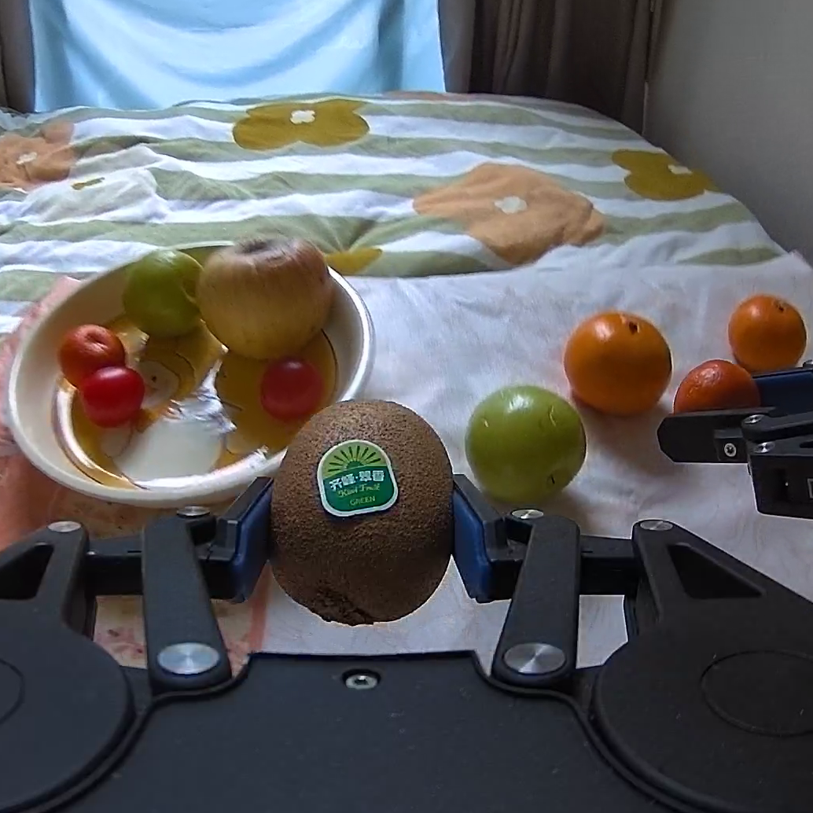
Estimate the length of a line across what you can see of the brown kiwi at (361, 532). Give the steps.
Physical size ≈ 5.2 cm
Endpoints: (361, 401), (361, 623)
Size in the image = 623 - 401 = 222 px
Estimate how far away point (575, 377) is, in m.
0.30
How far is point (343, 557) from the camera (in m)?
0.12
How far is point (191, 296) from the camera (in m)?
0.32
